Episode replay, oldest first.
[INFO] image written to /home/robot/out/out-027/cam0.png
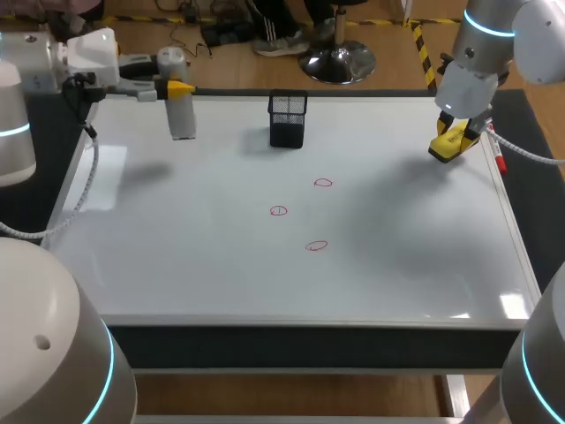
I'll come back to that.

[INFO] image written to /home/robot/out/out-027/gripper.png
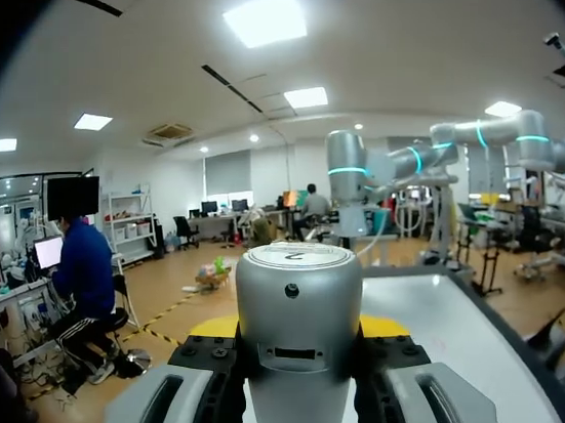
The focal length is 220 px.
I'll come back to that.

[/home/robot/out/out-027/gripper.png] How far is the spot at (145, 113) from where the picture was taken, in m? around 2.76 metres
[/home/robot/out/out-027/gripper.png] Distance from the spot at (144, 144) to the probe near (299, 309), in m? around 5.28 metres
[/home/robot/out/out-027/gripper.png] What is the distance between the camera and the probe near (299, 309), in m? around 0.07 metres
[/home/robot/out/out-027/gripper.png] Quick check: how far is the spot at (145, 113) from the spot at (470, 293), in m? around 4.06 metres
